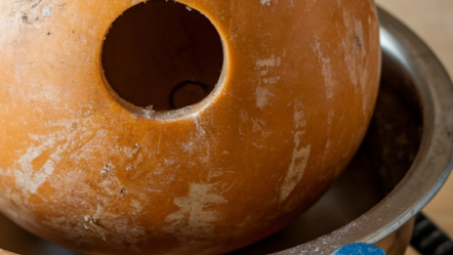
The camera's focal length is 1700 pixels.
A straight line from the round entrance hole at pixel <163, 55> to the spot at <451, 151> would be 0.125 meters long.
The distance from the camera to the spot at <451, 151> is 0.669 meters.
The round entrance hole at pixel <163, 55> lies at roughly 0.706 meters from the camera.
The range from the camera to the spot at <349, 93> is 0.657 meters.
The scene depth at the spot at <263, 33> is 0.631 meters.
The distance between the camera and the spot at <38, 214> comes out to 0.658 meters.
